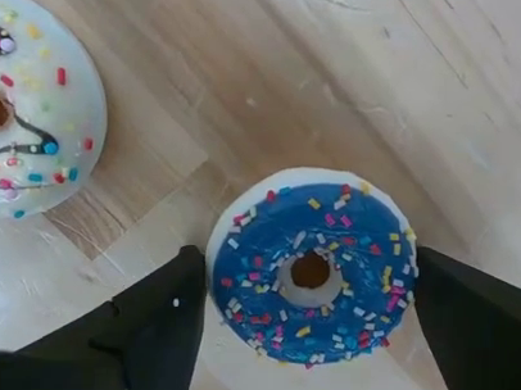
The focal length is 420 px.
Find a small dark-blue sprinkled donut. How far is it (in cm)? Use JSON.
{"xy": [339, 235], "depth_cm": 8.2}
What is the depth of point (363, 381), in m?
0.11
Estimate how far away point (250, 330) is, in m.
0.09
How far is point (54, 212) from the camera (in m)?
0.10
